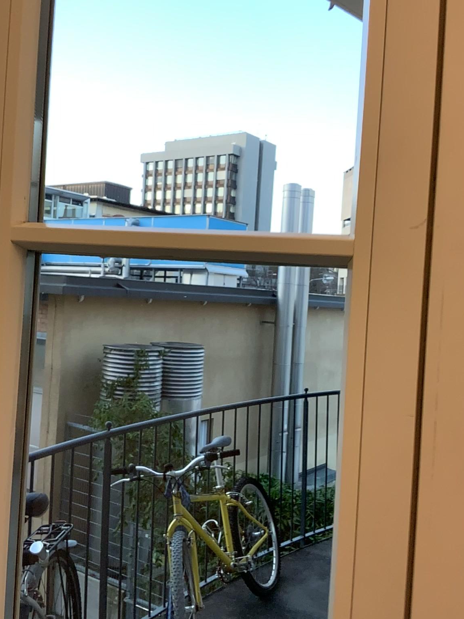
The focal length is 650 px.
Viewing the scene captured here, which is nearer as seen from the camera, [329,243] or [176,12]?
[329,243]

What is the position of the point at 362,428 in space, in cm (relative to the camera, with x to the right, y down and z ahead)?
(12, 11, 61)

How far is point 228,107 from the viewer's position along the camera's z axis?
267cm

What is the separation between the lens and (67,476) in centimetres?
155

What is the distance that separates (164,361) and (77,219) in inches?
29.1

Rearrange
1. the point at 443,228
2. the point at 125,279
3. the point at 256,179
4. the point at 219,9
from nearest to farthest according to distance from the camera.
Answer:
the point at 443,228, the point at 125,279, the point at 219,9, the point at 256,179

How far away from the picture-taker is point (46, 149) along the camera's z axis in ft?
4.73

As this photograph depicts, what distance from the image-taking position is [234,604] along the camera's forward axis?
11.0 ft

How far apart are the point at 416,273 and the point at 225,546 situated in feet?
8.64

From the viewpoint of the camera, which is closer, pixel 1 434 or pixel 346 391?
pixel 346 391

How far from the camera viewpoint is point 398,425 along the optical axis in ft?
1.99

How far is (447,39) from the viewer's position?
0.60 metres

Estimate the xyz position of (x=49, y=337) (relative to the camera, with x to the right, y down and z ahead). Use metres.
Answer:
(-0.39, 0.06, 1.39)

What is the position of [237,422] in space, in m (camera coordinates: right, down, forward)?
(0.03, 0.50, 2.92)

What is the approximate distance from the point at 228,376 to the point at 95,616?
1.33 metres

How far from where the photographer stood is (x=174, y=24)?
6.59ft

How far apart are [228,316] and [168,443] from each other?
776mm

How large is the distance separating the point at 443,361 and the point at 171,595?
81.4 inches

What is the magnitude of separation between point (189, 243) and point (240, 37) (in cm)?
239

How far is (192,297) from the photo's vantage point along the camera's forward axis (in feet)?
7.82

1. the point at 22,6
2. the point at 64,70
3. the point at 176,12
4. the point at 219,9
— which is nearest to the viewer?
the point at 22,6

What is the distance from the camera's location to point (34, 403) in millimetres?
1073

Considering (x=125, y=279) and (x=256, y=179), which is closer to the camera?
(x=125, y=279)
